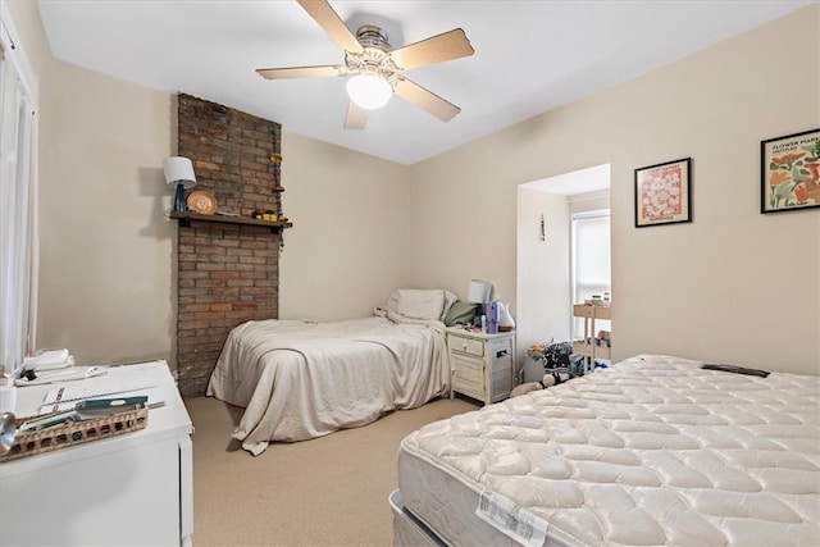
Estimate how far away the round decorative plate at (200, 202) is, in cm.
305.7
